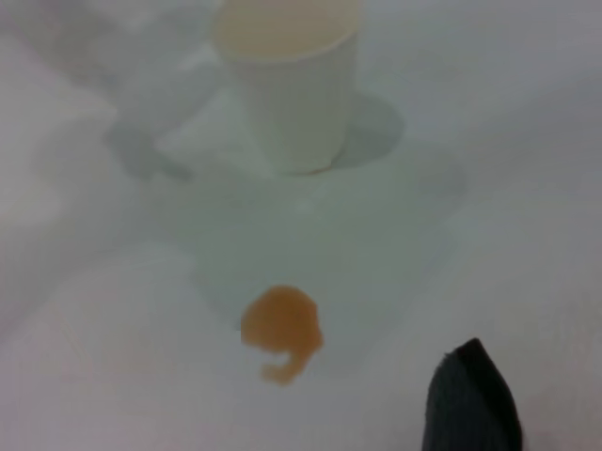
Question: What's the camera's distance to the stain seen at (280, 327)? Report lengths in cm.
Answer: Its depth is about 26.2 cm.

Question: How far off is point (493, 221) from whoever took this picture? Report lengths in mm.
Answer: 287 mm or so.

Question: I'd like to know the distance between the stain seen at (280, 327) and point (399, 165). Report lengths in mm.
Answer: Best guess: 117 mm.

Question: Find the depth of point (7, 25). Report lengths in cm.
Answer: 46.1 cm or so.

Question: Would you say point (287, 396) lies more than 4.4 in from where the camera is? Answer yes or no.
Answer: yes

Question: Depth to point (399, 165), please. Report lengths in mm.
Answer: Somewhere near 318 mm.

